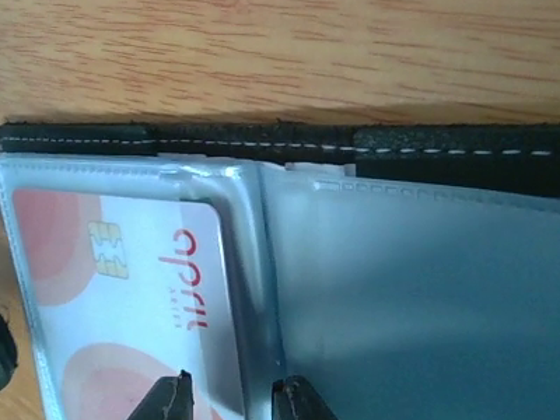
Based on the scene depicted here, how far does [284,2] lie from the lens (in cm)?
8.0

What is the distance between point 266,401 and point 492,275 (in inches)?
1.80

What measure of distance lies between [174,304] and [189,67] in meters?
0.041

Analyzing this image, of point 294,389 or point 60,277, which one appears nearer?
point 294,389

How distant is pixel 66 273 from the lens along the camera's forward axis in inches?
4.36

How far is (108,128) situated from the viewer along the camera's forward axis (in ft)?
0.343

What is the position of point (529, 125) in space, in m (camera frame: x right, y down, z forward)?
(0.029, -0.010, 0.067)

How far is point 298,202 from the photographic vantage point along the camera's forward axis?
0.082 metres

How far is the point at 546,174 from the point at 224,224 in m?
0.045

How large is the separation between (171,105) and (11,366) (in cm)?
7.3

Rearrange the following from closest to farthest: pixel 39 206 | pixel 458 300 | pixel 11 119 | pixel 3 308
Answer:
pixel 458 300 < pixel 39 206 < pixel 11 119 < pixel 3 308

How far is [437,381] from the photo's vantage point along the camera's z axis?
0.079 m

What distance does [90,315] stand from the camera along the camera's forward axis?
0.362 ft

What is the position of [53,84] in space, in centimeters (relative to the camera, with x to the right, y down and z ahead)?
(-4.9, -2.7, 11.6)

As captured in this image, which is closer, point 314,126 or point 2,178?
point 314,126

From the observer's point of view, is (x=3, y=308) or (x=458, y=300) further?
(x=3, y=308)

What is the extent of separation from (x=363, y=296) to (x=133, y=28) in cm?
6.2

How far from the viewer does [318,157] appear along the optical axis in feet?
0.262

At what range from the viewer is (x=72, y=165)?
101 millimetres

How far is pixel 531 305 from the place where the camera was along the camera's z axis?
2.72 inches

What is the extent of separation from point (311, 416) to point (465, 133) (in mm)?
43

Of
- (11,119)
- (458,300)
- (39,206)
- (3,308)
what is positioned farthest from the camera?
(3,308)

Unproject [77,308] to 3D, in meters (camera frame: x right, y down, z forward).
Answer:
(-0.042, 0.021, 0.112)
